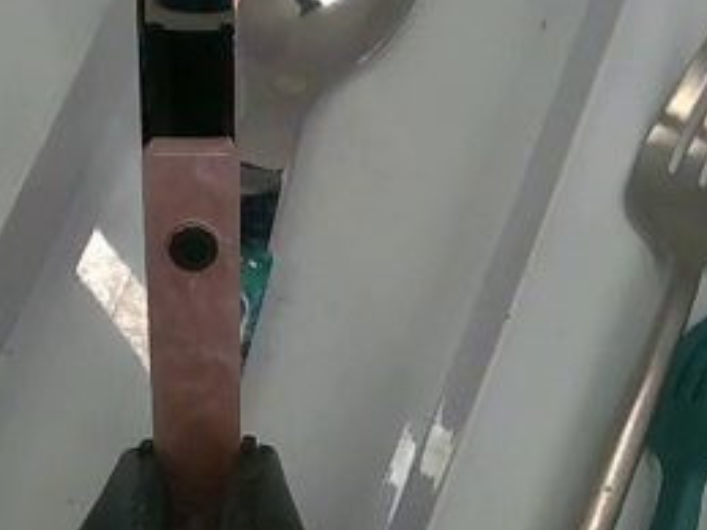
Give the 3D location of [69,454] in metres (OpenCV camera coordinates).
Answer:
(-0.050, 0.034, 0.186)

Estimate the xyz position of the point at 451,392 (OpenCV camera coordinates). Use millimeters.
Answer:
(17, 23, 196)

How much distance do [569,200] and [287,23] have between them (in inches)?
2.43

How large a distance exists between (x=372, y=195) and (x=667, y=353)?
0.060 metres

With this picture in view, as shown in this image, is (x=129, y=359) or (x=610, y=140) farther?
(x=610, y=140)

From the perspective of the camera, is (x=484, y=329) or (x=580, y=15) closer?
(x=484, y=329)

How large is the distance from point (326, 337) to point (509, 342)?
33mm

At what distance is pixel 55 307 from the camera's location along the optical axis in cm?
19.2

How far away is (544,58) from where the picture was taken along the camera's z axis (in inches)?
8.48

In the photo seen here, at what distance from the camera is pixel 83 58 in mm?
205

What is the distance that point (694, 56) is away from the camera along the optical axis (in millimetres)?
215

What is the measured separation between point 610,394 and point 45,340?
0.103 metres

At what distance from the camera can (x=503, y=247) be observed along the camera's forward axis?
0.203 metres

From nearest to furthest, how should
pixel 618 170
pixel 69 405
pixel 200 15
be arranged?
pixel 200 15, pixel 69 405, pixel 618 170

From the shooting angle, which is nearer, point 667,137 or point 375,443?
point 375,443

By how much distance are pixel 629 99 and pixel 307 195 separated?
0.213 ft

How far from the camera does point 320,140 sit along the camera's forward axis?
0.674 feet

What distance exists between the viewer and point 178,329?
4.98 inches

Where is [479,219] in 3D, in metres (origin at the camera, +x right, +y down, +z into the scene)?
(0.023, -0.008, 0.205)

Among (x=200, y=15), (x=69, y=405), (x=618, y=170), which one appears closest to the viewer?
(x=200, y=15)

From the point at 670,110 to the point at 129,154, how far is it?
0.335 feet

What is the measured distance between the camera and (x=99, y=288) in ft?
0.637

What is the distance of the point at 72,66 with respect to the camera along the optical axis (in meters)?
0.205
